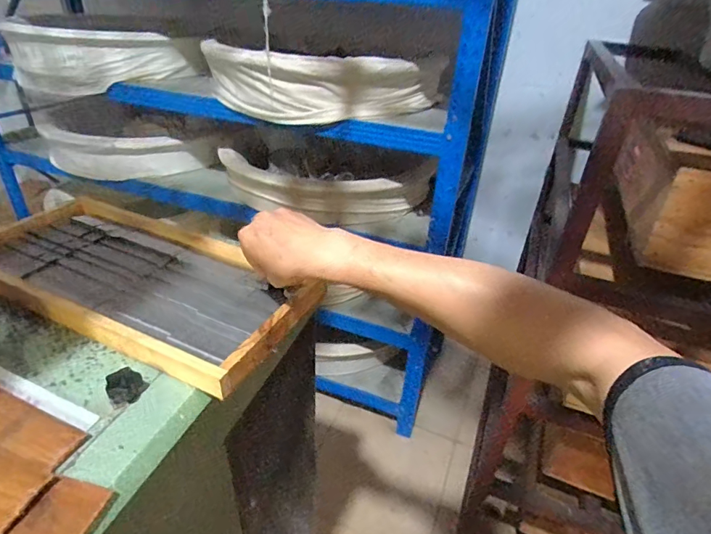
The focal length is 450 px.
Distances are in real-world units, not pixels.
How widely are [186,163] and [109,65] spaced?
417 mm

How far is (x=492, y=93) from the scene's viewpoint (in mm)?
1753

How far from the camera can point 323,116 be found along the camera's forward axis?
53.25 inches

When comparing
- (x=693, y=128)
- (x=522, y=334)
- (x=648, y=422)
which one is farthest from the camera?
(x=693, y=128)

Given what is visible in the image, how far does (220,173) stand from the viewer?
184.3 centimetres

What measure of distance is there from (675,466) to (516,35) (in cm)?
198.6

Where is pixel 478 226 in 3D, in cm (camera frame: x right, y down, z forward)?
(62.2, -20.7, 226.3)

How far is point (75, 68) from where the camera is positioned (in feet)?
5.100

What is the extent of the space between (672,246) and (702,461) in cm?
72.9

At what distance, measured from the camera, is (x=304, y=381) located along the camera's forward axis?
32.21 inches

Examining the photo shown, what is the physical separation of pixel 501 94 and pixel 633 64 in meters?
0.522

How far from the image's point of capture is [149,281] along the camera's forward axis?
55.9cm

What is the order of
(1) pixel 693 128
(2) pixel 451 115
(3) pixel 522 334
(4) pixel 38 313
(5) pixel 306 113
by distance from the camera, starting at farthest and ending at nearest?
(5) pixel 306 113 > (2) pixel 451 115 > (1) pixel 693 128 > (4) pixel 38 313 > (3) pixel 522 334

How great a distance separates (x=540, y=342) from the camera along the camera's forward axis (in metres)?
0.351

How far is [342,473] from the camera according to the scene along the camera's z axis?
1627mm

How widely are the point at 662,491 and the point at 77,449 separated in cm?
42.1

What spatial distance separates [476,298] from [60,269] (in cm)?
51.7

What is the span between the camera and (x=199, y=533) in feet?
1.973

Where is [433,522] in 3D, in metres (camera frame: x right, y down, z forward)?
(0.272, 0.893, 1.562)

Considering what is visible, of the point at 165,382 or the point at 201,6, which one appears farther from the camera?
the point at 201,6

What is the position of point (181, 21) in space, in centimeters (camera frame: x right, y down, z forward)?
(-64.0, -90.5, 164.8)

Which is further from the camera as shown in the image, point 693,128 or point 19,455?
point 693,128

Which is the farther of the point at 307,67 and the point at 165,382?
the point at 307,67
